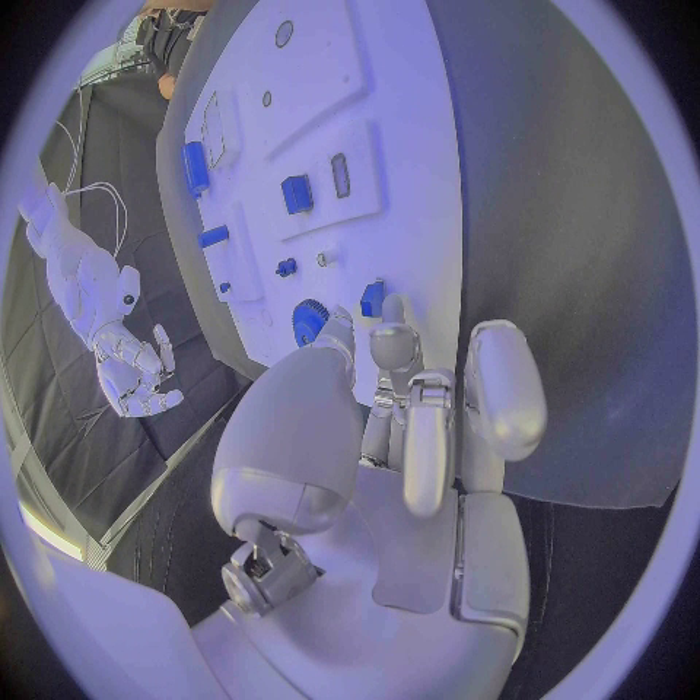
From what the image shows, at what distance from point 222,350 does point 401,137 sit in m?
0.640

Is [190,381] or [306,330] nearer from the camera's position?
[306,330]

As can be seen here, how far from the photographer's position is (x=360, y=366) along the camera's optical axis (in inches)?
8.33

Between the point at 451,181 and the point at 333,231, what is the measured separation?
96 millimetres

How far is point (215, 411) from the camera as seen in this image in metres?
1.165

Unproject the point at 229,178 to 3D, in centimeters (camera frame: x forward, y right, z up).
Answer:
(18.2, -15.4, 17.4)

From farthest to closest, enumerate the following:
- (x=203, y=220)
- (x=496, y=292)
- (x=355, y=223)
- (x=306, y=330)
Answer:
(x=203, y=220) → (x=306, y=330) → (x=355, y=223) → (x=496, y=292)

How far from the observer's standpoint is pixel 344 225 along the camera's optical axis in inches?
5.64

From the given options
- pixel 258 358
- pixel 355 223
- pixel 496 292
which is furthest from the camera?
pixel 258 358

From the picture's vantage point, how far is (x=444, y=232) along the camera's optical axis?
0.358 feet

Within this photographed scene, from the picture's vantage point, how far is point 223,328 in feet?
1.451

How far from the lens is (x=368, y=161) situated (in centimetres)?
10.3

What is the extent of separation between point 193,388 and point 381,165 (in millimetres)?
1392

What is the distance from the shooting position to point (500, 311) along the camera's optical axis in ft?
0.373

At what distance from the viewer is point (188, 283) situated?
49.0 cm

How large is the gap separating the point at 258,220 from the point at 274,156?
0.066 metres

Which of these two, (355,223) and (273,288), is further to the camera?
(273,288)

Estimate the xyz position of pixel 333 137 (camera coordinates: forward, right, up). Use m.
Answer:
(0.105, -0.014, 0.119)

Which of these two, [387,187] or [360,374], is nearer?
[387,187]

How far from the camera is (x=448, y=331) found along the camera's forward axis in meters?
0.139

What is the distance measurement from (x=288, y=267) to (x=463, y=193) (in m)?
0.162

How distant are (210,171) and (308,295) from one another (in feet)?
0.718

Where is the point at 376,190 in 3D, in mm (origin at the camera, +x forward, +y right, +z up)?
(111, 15, 84)
